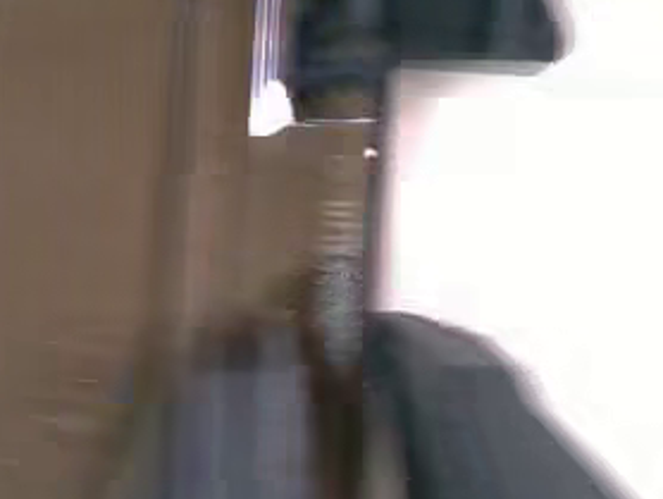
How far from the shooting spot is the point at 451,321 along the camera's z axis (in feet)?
0.348

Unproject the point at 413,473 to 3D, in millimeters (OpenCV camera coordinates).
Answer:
(6, 17, 74)

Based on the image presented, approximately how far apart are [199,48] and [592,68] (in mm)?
47

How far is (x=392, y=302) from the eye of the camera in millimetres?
101

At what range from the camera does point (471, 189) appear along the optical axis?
4.31 inches

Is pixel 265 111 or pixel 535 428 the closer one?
pixel 535 428

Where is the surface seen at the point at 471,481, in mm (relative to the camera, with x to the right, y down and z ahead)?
(10, 17, 70)

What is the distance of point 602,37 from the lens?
117 mm

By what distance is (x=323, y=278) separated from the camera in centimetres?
9.8

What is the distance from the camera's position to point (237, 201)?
0.328 ft

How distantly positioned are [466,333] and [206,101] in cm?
3.7

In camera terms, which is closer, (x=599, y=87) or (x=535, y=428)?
(x=535, y=428)

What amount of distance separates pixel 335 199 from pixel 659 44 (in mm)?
45

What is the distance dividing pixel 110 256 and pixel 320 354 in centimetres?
2.4

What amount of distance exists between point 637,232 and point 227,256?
0.155ft

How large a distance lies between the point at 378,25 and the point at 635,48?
3.4 cm

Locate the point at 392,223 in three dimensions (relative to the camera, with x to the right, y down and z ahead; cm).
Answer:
(0.6, -0.3, 10.3)

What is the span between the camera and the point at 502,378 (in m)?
0.081

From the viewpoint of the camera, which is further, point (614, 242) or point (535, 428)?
point (614, 242)

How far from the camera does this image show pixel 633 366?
0.355 ft

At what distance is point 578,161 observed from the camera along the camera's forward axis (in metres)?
0.114
